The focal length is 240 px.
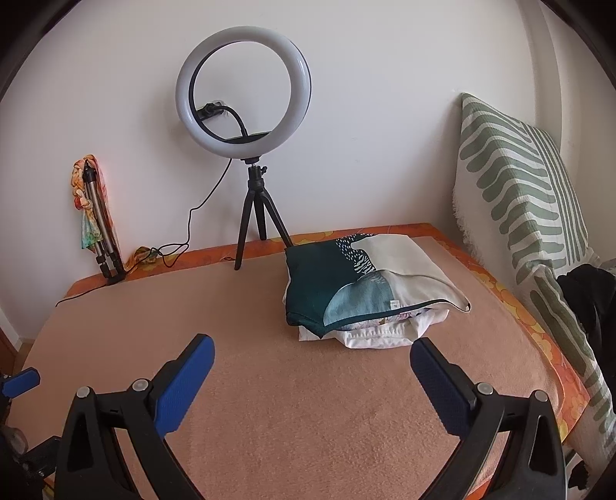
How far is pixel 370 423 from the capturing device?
0.667 ft

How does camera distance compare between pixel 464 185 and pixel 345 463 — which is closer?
pixel 345 463

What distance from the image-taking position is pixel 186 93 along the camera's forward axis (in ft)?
0.943

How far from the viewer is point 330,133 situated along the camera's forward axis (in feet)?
1.683

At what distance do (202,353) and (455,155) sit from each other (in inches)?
31.79

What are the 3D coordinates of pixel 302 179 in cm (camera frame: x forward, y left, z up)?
(56.5, 2.4, 22.0)

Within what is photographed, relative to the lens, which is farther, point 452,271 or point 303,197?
point 303,197

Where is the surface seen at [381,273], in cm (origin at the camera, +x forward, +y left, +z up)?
(35.3, -10.6, -0.9)

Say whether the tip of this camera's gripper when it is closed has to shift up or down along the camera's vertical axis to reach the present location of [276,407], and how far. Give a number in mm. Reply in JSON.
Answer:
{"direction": "down", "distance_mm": 112}

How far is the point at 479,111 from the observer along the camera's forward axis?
0.454 metres

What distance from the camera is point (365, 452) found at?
0.582 ft

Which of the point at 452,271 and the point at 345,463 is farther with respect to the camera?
the point at 452,271

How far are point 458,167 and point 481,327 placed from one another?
1.722 feet

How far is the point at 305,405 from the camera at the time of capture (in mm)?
223

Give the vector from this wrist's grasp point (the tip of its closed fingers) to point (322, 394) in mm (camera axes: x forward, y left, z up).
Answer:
(104, -11, -102)

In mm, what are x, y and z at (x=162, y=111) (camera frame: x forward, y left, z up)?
(383, 349, 365)

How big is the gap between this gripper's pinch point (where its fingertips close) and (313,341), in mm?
184

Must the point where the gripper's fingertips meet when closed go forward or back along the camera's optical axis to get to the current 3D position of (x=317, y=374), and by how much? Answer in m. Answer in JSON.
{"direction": "forward", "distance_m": 0.125}

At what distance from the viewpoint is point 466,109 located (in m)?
0.481

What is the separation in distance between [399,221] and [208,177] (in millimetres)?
561

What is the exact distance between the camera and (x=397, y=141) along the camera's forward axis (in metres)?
0.548

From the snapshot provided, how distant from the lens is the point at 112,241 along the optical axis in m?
0.455

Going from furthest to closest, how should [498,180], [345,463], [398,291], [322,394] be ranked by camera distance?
1. [498,180]
2. [398,291]
3. [322,394]
4. [345,463]

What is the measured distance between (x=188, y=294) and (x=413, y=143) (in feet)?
2.202

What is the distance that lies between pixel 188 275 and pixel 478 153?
0.823m

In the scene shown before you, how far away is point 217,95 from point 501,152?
2.392ft

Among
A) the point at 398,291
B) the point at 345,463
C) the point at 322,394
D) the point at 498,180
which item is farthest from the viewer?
the point at 498,180
